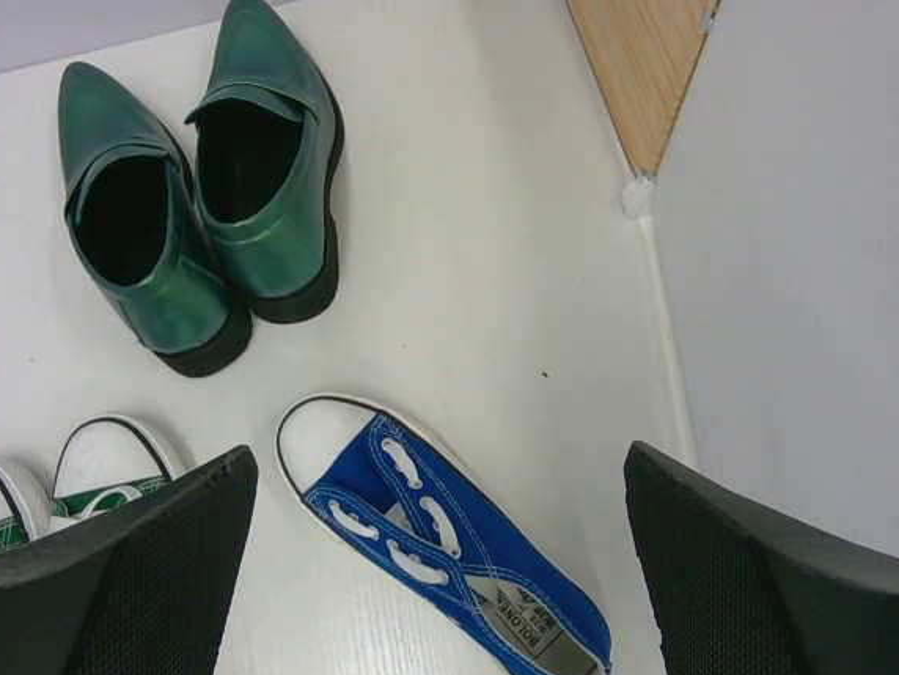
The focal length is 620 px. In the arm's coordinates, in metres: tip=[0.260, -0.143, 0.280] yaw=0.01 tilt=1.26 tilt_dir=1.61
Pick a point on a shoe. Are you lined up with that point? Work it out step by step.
Shoe: pixel (390, 491)
Spot straight below the gripper: (469, 551)
Gap right in the picture ≈ -0.048 m
Gap up in the picture ≈ 0.037 m
Picture right, in the arm's axes = (cos(yaw), sin(yaw)) = (cos(0.01), sin(0.01)) = (1.000, 0.010)
Picture up, in the arm's axes = (-sin(yaw), cos(yaw)) = (-0.010, 1.000)
Move = gap right * picture right + gap up * picture up = -0.048 * (1.000, 0.010) + 0.037 * (-0.010, 1.000) = (-0.048, 0.037) m
Target = tip + move = (0.260, -0.143) + (-0.048, 0.037) = (0.212, -0.106) m
Length of the move = sqrt((-0.048)^2 + 0.037^2) = 0.061 m
Lined up (within 0.02 m)? 0.061 >= 0.02, so no
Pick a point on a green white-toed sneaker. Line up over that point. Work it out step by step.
Green white-toed sneaker: pixel (117, 460)
Spot straight below the gripper: (469, 551)
Gap right in the picture ≈ -0.228 m
Gap up in the picture ≈ 0.060 m
Picture right, in the arm's axes = (cos(yaw), sin(yaw)) = (cos(0.01), sin(0.01)) = (1.000, 0.010)
Picture up, in the arm's axes = (-sin(yaw), cos(yaw)) = (-0.010, 1.000)
Move = gap right * picture right + gap up * picture up = -0.228 * (1.000, 0.010) + 0.060 * (-0.010, 1.000) = (-0.229, 0.058) m
Target = tip + move = (0.260, -0.143) + (-0.229, 0.058) = (0.031, -0.085) m
Length of the move = sqrt((-0.229)^2 + 0.058^2) = 0.236 m
Lined up already (within 0.02 m)? 0.236 >= 0.02, so no
